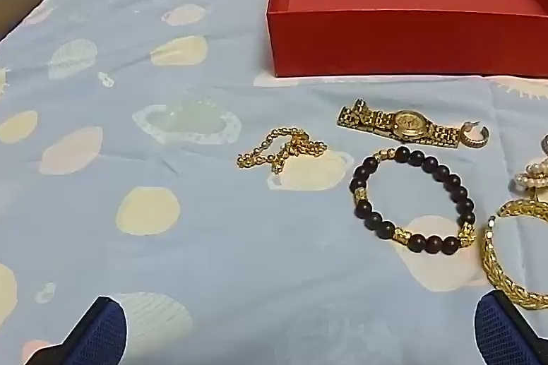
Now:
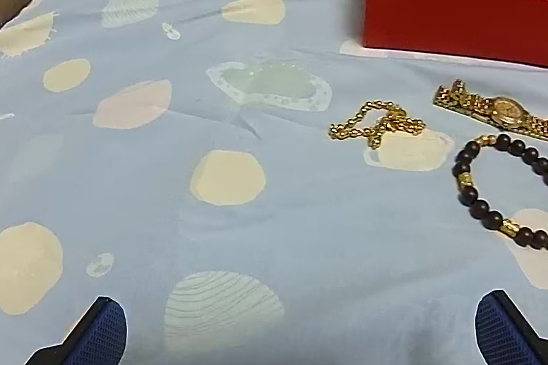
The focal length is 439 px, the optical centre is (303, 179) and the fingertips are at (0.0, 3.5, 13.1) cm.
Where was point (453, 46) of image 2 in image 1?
[363, 67]
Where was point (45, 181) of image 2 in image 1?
[1, 224]
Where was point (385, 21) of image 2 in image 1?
[294, 51]
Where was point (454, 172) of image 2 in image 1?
[350, 188]
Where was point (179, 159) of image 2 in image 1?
[108, 197]
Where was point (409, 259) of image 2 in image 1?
[303, 271]
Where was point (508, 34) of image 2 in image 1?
[418, 48]
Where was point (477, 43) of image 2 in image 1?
[387, 60]
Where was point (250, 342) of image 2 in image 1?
[163, 351]
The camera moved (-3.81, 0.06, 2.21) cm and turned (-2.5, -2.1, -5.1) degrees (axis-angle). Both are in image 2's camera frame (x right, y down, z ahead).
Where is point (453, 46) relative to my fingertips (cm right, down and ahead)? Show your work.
Match in image 1: (363, 67)
Lens distortion: too large to triangulate
Depth: about 25.1 cm
Right of the camera: about 9.2 cm
Down from the camera: about -8.2 cm
Offset = (right, down, depth) - fingertips = (9.2, -8.2, 25.1) - (0.0, 3.5, 13.1) = (9.2, -11.7, 12.0) cm
Would closing now pinch that exact spot? no
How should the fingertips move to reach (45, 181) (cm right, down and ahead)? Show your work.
Match in image 1: (1, 224)
Lens distortion: too large to triangulate
Depth: about 19.9 cm
Right of the camera: about -13.4 cm
Down from the camera: about 0.1 cm
Offset = (right, down, depth) - fingertips = (-13.4, 0.1, 19.9) - (0.0, 3.5, 13.1) = (-13.4, -3.4, 6.8) cm
Would closing now pinch that exact spot? no
